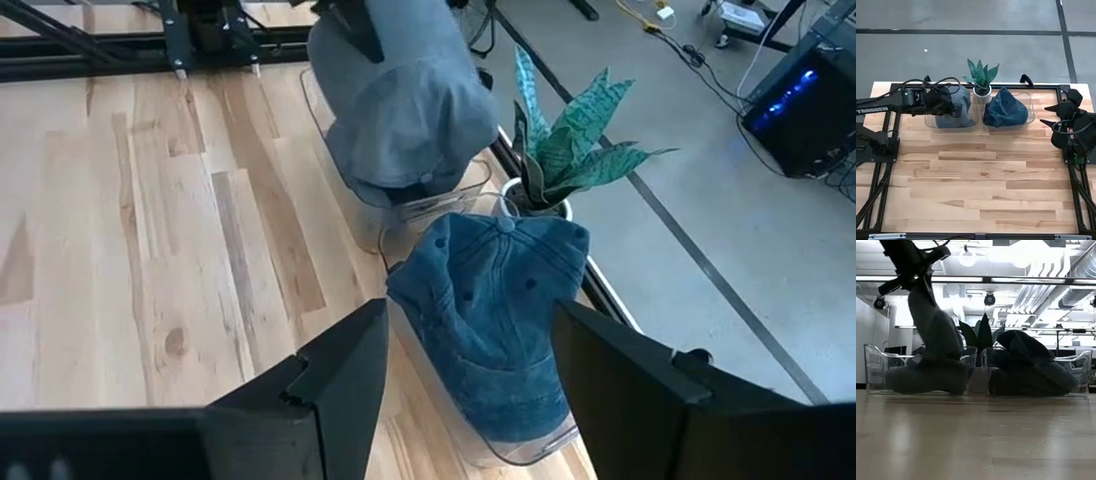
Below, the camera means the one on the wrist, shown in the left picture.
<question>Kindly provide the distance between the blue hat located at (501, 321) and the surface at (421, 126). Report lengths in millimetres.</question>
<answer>213 millimetres</answer>
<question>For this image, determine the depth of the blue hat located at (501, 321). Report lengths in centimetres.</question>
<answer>40.7 centimetres</answer>
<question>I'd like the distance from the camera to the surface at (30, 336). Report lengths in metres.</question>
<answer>0.420 metres</answer>
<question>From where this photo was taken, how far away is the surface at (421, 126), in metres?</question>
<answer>0.450 metres</answer>
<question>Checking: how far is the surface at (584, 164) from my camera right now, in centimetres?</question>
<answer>49.1 centimetres</answer>
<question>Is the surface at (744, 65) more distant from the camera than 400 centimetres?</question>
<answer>no</answer>
